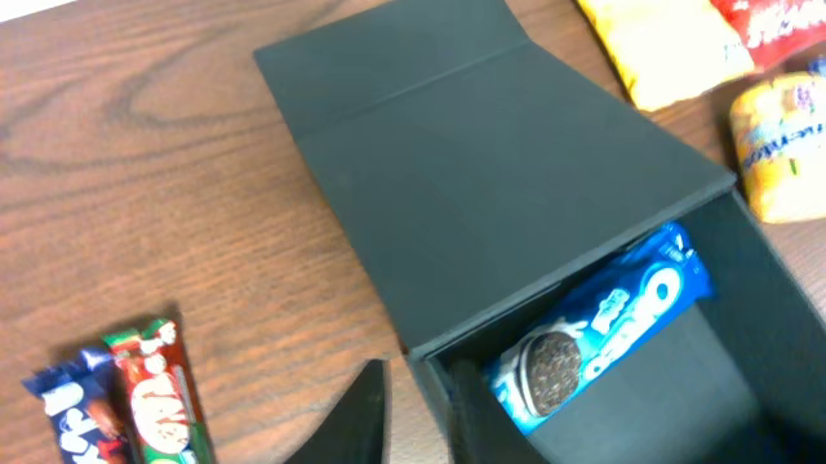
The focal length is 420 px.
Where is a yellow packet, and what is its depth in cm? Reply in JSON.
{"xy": [778, 111], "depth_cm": 28.1}
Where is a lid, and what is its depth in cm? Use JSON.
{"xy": [494, 173], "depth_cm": 24.9}
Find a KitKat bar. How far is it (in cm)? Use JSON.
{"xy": [150, 360], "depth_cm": 23.3}
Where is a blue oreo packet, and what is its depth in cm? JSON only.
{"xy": [609, 315], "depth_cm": 24.4}
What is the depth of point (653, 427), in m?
0.272
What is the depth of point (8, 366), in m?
0.243
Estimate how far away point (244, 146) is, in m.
0.290
